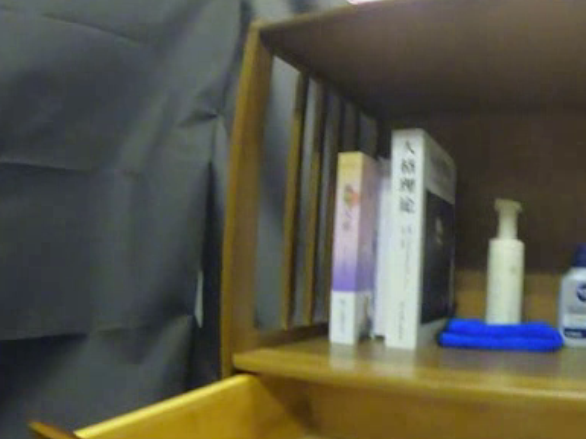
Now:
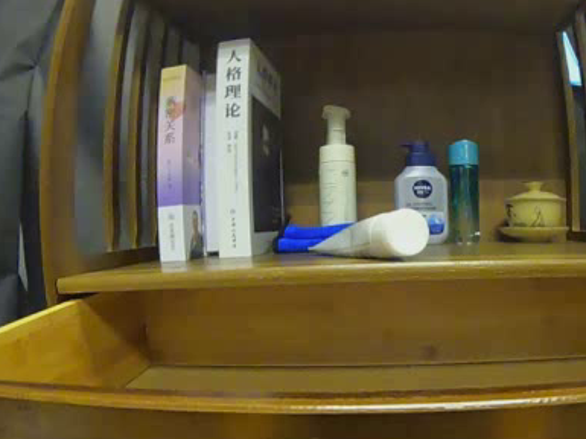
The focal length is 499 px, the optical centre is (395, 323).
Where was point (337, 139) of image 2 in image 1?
[507, 234]
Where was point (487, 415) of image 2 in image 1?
out of view
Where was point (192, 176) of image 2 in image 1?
[366, 263]
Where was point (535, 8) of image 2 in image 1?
out of view
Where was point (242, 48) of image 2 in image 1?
[416, 139]
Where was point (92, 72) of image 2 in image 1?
[274, 130]
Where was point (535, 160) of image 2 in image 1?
out of view
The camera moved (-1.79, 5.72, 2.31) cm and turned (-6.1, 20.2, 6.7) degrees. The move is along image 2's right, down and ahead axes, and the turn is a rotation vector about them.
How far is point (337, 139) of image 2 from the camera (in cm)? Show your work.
Match in image 1: (507, 234)
Lens distortion: too large to triangulate
Depth by eye ≈ 55.3 cm
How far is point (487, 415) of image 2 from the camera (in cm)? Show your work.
Match in image 1: out of view, so can't triangulate
Depth by eye ≈ 13.5 cm
